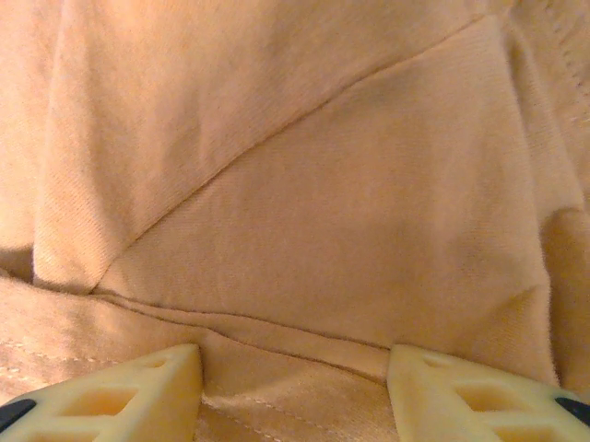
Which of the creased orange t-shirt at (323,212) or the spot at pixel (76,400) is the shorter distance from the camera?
the spot at pixel (76,400)
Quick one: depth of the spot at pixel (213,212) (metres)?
0.098 m
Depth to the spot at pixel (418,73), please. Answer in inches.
3.2 in
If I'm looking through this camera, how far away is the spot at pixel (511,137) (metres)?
0.081 m
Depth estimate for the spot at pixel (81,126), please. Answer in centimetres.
9.7 cm
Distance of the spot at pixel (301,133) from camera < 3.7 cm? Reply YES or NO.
NO
